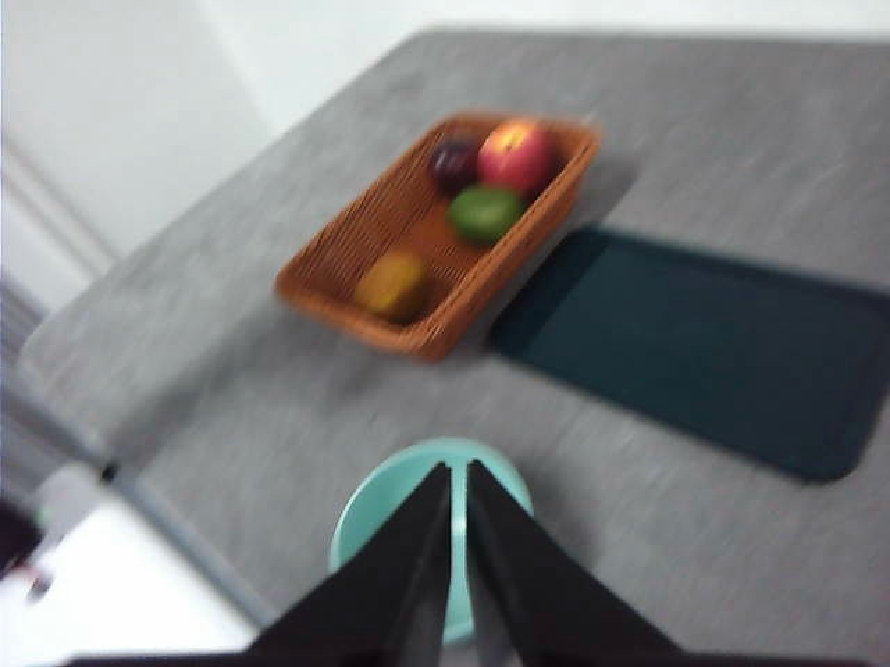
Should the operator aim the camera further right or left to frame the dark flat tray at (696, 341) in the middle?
Right
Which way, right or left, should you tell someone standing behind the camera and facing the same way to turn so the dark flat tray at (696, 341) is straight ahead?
Right
